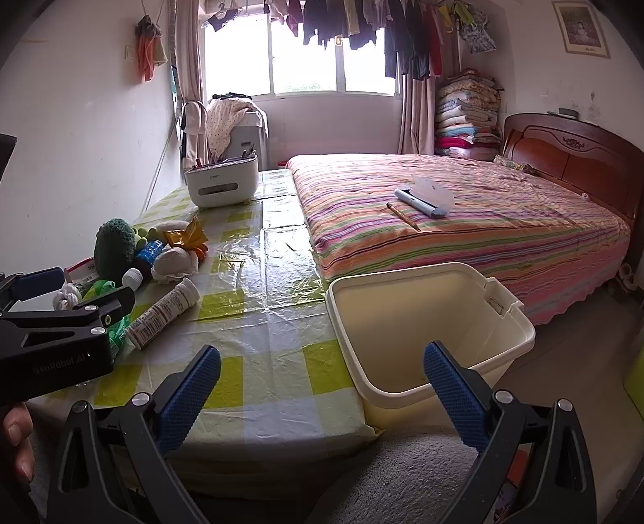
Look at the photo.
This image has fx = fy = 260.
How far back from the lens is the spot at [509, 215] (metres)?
That's 0.534 m.
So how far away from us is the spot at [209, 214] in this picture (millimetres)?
618 mm, roughly.
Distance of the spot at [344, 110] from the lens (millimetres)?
Its depth is about 2521 mm.
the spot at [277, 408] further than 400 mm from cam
Nope
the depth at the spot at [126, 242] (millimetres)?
Around 321 mm.
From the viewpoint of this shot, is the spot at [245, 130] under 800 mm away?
Nope
